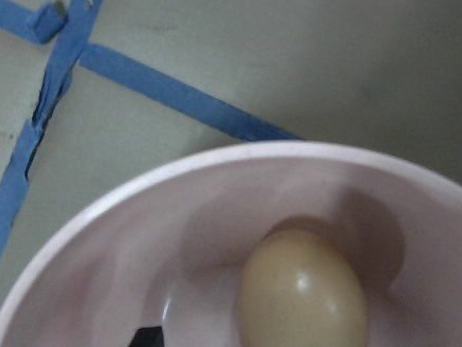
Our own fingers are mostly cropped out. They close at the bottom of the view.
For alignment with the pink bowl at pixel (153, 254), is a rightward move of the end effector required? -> no
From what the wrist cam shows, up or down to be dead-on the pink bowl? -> up
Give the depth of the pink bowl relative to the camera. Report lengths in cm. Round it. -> about 16 cm
